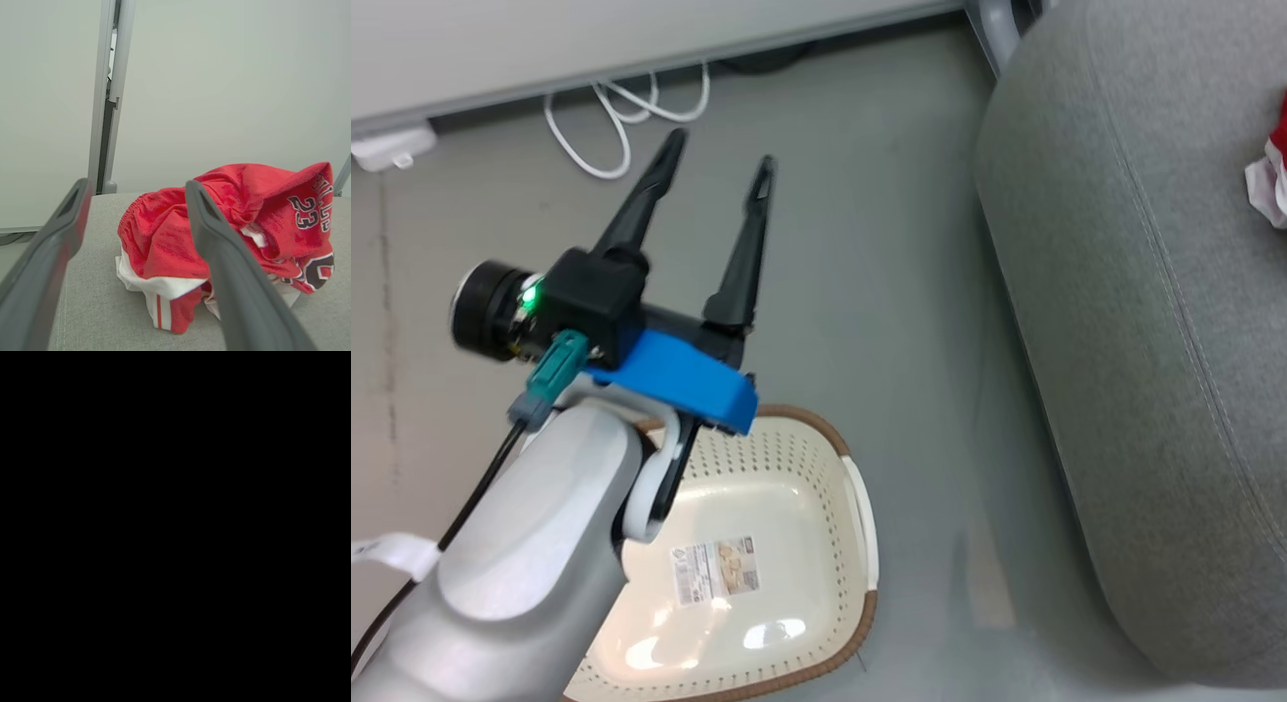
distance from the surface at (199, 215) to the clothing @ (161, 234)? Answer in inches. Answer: 5in
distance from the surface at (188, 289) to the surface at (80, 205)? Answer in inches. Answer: 6in
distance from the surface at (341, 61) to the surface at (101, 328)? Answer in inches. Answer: 41in
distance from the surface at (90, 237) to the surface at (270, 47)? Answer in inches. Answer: 29in
